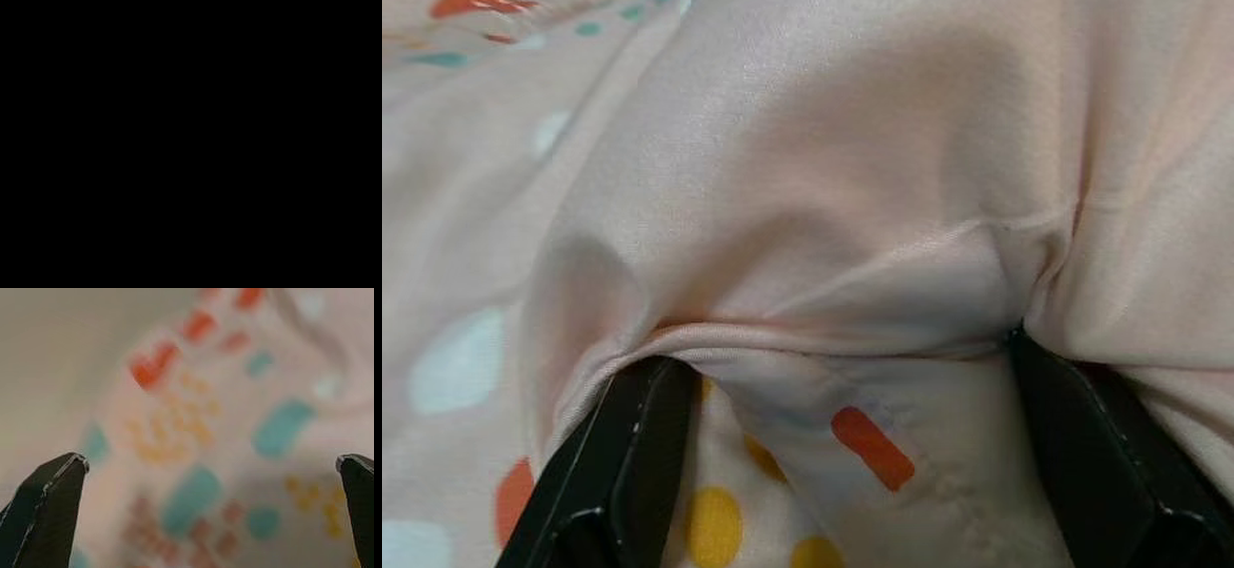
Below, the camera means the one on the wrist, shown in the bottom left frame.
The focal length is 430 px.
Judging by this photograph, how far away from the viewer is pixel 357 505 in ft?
0.34

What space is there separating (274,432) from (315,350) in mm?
44

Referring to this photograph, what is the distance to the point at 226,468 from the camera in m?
0.15

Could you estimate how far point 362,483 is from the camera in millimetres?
100

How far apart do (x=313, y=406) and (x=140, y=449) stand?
0.07 metres

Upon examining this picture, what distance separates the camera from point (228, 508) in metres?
0.15

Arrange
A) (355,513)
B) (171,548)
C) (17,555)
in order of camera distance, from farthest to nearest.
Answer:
(171,548), (355,513), (17,555)

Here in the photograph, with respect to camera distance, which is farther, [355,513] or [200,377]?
[200,377]

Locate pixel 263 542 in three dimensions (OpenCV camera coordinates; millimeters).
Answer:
(24, 36, 137)

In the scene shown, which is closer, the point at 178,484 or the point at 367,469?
the point at 367,469

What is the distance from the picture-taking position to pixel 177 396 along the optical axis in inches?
7.07

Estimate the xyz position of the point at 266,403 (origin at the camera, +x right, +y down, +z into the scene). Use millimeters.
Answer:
(29, -9, 159)

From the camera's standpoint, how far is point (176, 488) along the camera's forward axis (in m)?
0.16

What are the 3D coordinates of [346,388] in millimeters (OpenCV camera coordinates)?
(57, -14, 153)

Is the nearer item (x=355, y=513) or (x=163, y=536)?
(x=355, y=513)

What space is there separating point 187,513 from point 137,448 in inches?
1.43

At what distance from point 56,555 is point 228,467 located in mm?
77

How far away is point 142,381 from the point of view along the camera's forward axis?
7.44 inches

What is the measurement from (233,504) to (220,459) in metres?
0.02

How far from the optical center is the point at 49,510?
0.09m

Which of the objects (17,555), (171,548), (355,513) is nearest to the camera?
(17,555)

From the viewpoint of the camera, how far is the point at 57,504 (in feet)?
0.29

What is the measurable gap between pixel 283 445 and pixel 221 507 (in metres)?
0.03
